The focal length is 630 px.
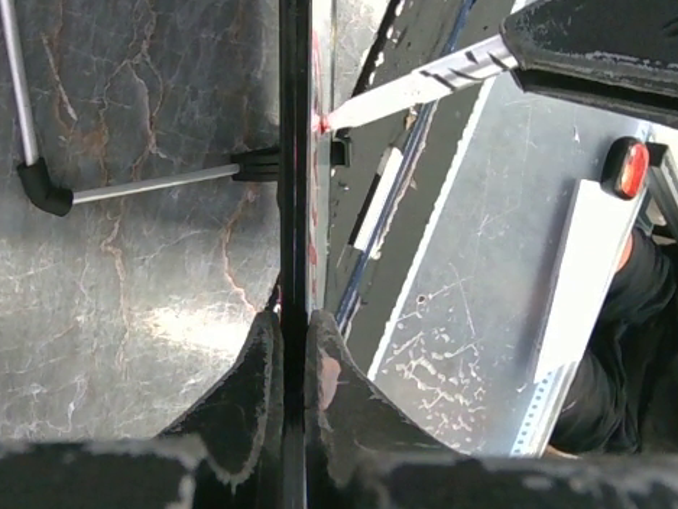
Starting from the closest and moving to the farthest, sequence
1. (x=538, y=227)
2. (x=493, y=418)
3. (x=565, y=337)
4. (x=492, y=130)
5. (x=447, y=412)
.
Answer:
(x=492, y=130), (x=447, y=412), (x=538, y=227), (x=493, y=418), (x=565, y=337)

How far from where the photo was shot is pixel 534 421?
29.58 inches

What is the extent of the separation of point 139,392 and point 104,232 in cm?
8.8

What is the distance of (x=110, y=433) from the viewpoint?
299 mm

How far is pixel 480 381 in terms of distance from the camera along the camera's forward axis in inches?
23.83

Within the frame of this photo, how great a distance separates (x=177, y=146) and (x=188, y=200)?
0.03m

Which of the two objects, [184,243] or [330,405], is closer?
[330,405]

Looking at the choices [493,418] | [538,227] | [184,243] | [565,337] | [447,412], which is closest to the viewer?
[184,243]

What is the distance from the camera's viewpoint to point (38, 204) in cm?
24.2

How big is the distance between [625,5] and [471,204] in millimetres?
348

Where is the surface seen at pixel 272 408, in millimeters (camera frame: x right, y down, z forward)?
(-10, 22, 91)

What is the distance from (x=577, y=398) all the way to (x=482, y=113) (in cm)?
63.9

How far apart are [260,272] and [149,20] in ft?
0.47

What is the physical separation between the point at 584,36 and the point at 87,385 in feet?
0.80

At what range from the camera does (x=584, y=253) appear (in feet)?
2.29

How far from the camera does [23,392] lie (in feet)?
0.85

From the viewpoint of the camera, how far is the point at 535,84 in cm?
16.8

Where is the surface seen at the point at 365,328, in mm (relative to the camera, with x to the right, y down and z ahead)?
(17, 51, 433)

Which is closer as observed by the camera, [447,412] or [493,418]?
[447,412]

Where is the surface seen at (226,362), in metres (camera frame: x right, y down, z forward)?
(-0.063, 0.060, 0.345)

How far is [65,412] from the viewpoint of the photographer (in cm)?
27.7

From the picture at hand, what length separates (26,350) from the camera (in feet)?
0.84

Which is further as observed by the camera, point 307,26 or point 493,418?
point 493,418
